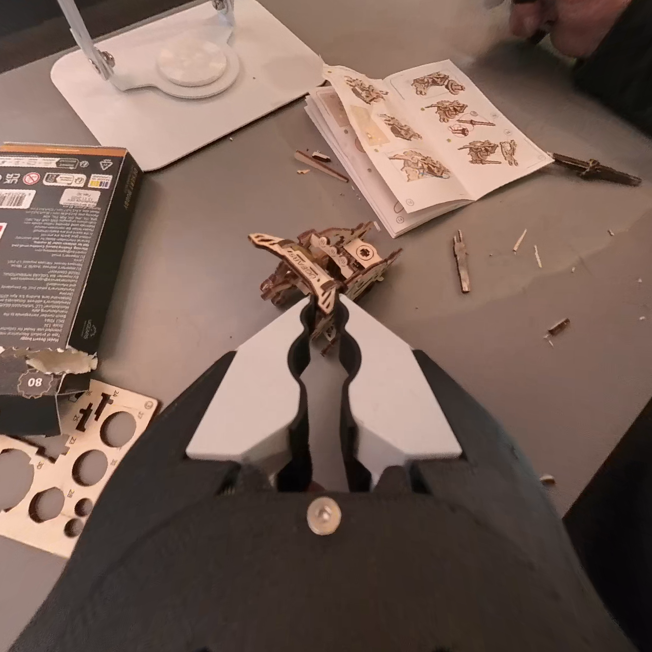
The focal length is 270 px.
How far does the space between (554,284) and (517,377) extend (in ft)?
0.295

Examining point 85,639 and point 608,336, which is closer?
point 85,639

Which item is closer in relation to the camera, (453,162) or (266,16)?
(453,162)

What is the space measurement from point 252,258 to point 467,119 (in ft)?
0.836

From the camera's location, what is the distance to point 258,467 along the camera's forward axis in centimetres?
6.5

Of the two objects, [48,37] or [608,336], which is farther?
[48,37]

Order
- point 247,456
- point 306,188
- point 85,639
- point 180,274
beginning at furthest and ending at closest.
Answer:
point 306,188 > point 180,274 > point 247,456 > point 85,639

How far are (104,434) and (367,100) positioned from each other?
0.330 metres

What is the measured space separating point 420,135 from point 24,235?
12.77 inches

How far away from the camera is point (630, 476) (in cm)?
18.2

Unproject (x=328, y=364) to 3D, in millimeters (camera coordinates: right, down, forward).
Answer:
(2, 28, 194)

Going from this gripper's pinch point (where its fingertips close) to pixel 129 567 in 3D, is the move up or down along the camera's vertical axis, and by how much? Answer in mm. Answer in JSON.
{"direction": "down", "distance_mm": 54}

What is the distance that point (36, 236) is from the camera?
18.0 cm

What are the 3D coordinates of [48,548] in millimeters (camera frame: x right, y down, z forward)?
(-153, 122, 150)

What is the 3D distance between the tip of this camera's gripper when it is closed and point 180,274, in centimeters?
12.6

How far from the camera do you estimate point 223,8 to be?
0.271 metres

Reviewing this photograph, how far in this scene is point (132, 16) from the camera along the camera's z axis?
0.947 ft

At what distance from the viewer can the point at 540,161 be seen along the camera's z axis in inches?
9.94

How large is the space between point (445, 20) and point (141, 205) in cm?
39.9

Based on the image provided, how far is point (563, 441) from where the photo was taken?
18.8cm

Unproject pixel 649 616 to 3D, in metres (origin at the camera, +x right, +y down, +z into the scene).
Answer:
(0.176, 0.158, 0.148)

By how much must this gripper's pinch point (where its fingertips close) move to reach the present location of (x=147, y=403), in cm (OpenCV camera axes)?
(-11.5, 6.6, 2.4)

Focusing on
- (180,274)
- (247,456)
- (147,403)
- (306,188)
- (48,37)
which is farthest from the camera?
(48,37)

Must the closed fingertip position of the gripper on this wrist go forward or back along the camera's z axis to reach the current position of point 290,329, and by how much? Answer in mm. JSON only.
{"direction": "back", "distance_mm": 47}

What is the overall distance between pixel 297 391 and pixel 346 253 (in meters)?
0.118

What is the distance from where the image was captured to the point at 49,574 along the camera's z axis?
150mm

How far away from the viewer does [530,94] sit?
290 mm
